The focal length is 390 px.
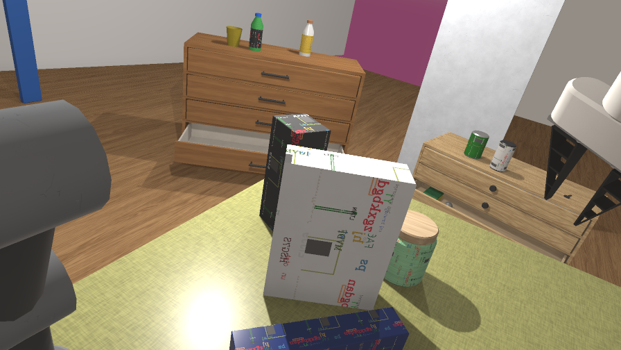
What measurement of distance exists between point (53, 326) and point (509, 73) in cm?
202.6

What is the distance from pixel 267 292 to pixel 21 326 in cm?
30.0

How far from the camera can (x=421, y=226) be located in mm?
585

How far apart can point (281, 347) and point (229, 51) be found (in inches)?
63.92

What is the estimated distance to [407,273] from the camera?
1.928ft

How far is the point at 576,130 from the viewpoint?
339 mm

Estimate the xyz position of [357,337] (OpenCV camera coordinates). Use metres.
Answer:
(0.056, 0.192, 0.461)

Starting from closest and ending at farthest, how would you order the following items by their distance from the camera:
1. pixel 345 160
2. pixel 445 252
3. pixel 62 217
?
pixel 62 217 < pixel 345 160 < pixel 445 252

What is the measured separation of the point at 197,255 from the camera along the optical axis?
0.59 meters

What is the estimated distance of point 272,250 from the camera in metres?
0.50

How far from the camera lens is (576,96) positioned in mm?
328

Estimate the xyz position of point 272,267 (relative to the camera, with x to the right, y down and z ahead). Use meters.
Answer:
(-0.051, 0.123, 0.517)

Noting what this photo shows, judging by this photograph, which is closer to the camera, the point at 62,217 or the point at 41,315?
the point at 62,217

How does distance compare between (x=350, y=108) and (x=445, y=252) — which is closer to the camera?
(x=445, y=252)

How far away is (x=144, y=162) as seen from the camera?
204.3cm

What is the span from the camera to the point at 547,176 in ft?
1.31

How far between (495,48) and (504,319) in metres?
1.65

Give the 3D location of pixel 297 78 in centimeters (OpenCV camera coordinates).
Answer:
(-6.2, -46.8, 187.9)

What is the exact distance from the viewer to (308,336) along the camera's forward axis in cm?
44.9

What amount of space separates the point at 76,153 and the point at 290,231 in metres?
0.31

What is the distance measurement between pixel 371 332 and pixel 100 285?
354mm

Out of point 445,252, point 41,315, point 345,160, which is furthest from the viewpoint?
point 445,252

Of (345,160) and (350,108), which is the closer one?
(345,160)
